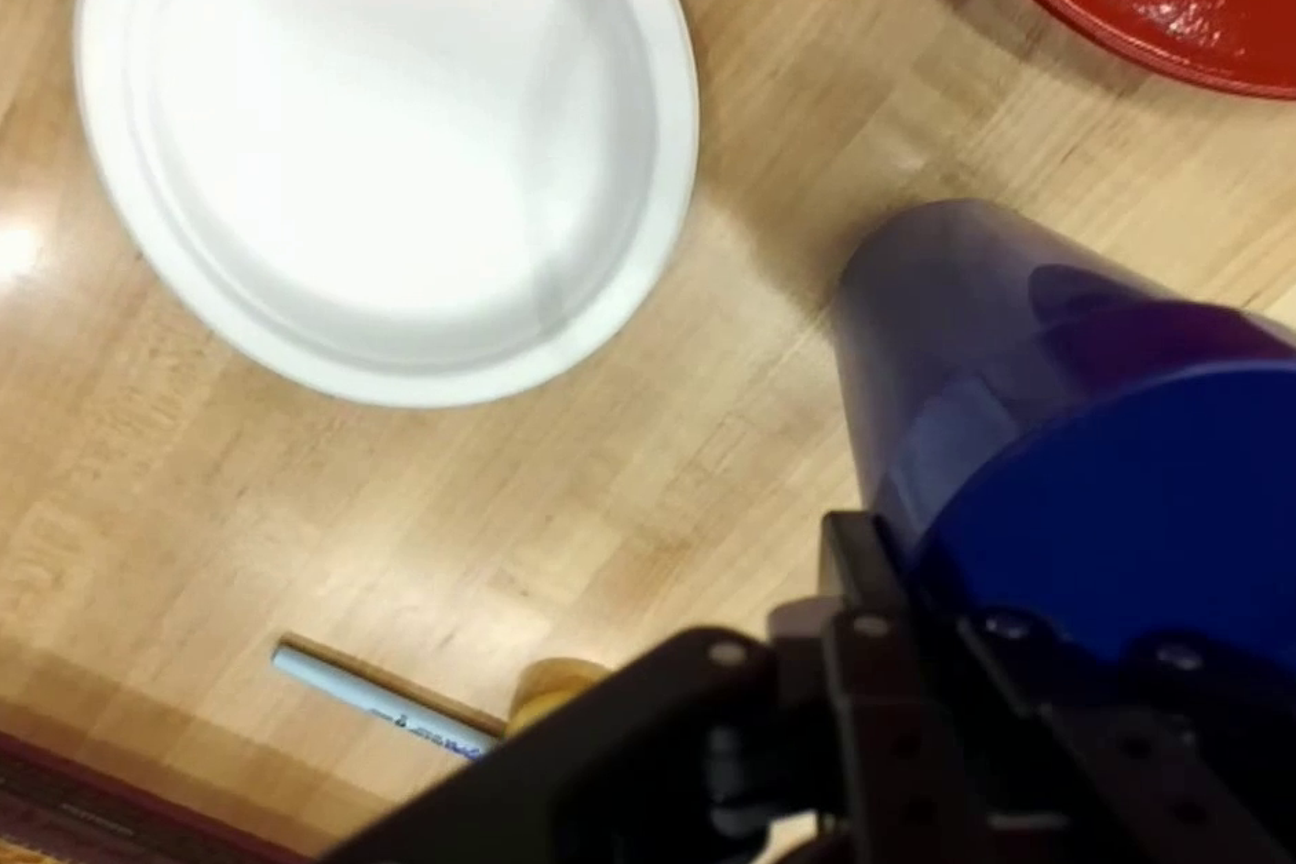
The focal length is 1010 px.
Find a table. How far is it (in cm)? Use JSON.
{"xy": [232, 500], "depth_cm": 32.4}
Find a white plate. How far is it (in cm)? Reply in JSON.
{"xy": [390, 170], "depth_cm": 27.1}
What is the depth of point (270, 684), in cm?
35.8
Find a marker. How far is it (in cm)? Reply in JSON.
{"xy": [376, 693], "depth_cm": 35.4}
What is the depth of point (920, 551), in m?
0.15
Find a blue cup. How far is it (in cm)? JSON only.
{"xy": [1175, 473], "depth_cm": 19.2}
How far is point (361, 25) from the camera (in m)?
0.26
